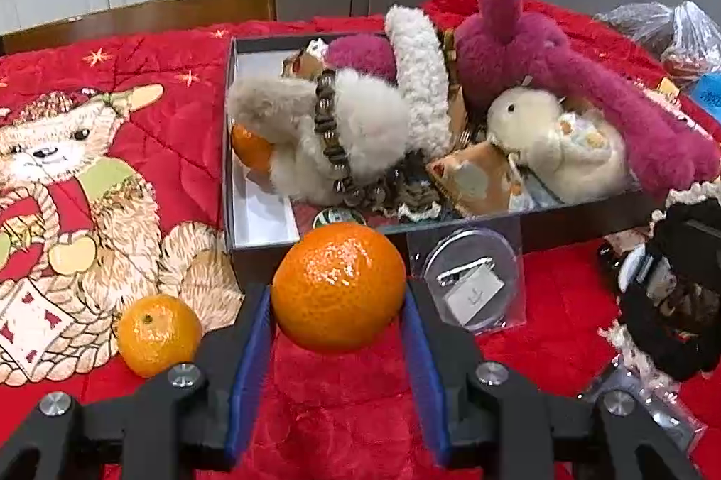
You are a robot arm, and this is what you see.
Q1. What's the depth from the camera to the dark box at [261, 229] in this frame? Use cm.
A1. About 24.5 centimetres from the camera.

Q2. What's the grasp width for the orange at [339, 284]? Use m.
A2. My estimate is 0.032 metres.

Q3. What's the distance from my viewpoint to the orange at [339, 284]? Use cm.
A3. I'd estimate 10.6 centimetres.

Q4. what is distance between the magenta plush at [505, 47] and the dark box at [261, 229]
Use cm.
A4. About 19.4 centimetres.

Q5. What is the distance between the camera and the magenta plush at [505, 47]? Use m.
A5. It's about 0.266 metres away.

